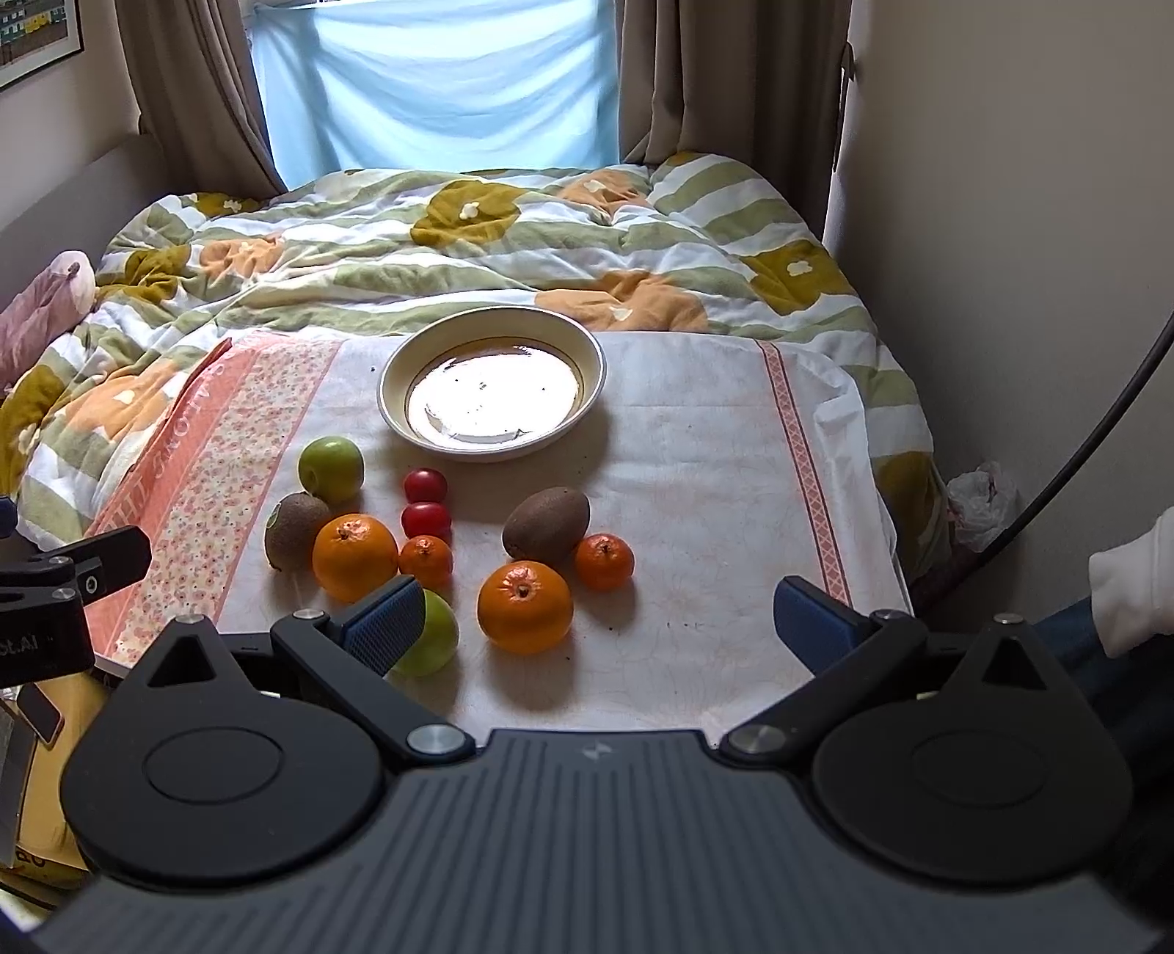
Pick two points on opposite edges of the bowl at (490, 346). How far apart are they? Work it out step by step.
Physical size ≈ 20.0 cm
Edge pixels: (380, 410), (603, 357)
Size in pixels = √((603 − 380)² + (410 − 357)²) = 229 px
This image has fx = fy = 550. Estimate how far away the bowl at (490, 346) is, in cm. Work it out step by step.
Distance = focal length × physical size / size in pixels = 550 × 20.0 / 229 = 48.0 cm
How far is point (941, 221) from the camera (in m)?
0.866
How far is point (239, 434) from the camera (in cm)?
46.3
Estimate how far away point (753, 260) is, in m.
1.043
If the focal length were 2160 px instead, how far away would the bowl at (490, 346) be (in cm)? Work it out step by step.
Distance = focal length × physical size / size in pixels = 2160 × 20.0 / 229 = 188.6 cm
